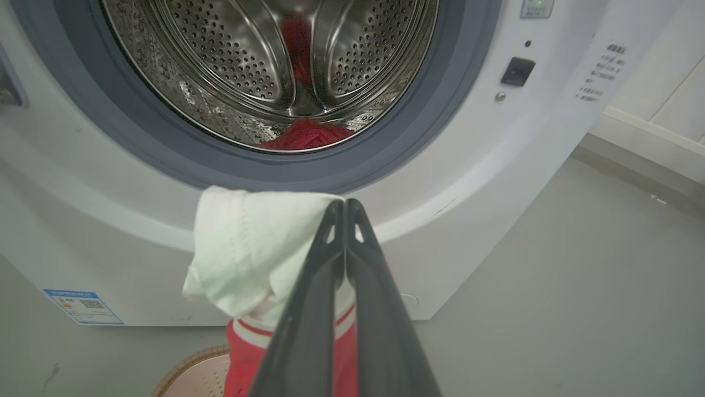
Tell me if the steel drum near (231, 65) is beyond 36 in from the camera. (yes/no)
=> No.
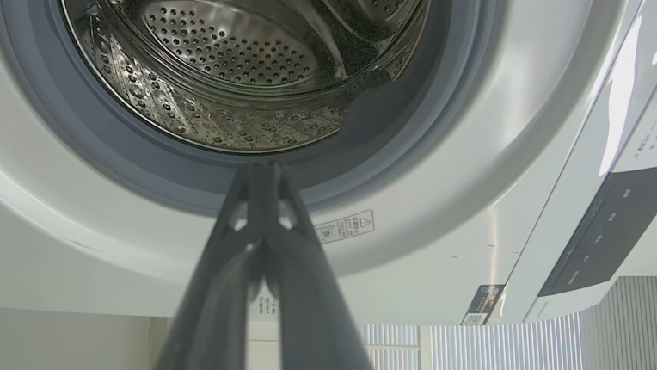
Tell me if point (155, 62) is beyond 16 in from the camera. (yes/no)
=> Yes.
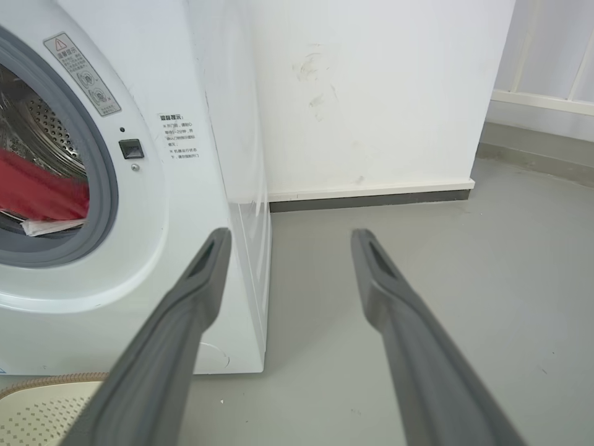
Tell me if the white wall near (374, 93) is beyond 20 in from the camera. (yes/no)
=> Yes.
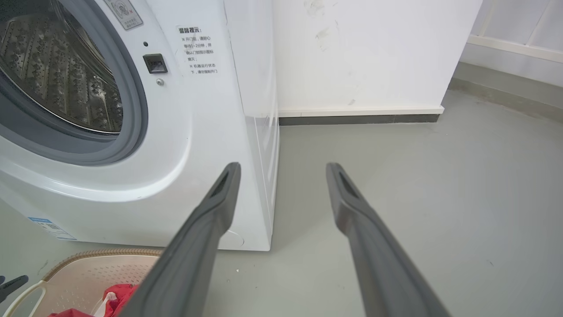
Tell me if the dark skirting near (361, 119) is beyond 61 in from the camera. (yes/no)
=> No.
